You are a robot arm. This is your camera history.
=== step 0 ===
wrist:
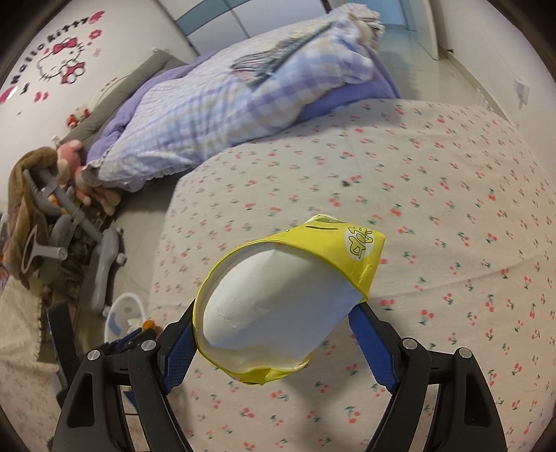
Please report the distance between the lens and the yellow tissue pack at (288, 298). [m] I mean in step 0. 0.093
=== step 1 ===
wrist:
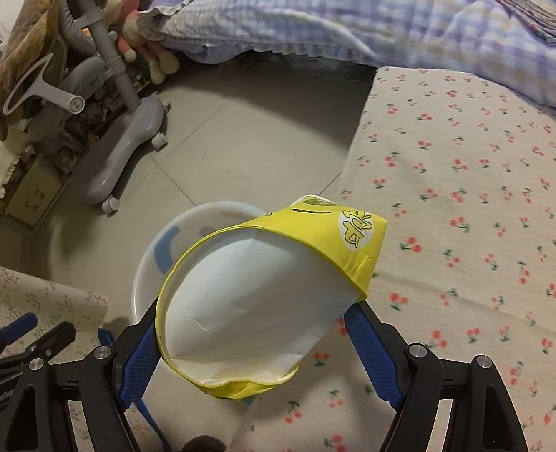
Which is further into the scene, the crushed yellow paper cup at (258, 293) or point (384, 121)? point (384, 121)
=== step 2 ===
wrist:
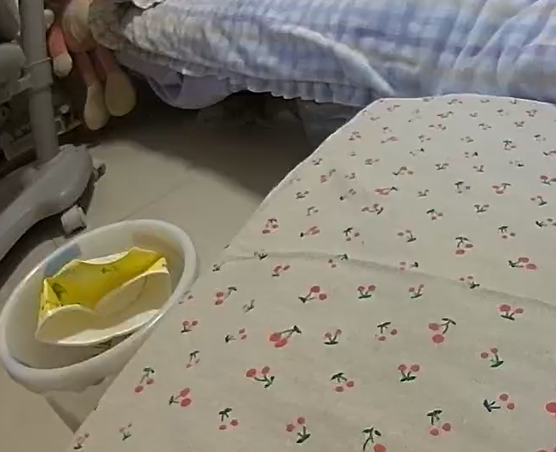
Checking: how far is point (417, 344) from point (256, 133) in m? 1.220
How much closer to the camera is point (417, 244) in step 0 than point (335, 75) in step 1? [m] 0.594
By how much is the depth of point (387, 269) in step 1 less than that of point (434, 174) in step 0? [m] 0.033
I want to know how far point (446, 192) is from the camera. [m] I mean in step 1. 0.188
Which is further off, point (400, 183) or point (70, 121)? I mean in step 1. point (70, 121)
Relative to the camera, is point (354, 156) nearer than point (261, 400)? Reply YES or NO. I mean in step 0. NO.
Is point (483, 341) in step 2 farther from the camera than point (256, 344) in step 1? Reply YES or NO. YES.
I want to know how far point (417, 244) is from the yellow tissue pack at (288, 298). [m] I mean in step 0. 0.173
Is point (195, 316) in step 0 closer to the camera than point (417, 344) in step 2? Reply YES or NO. YES.
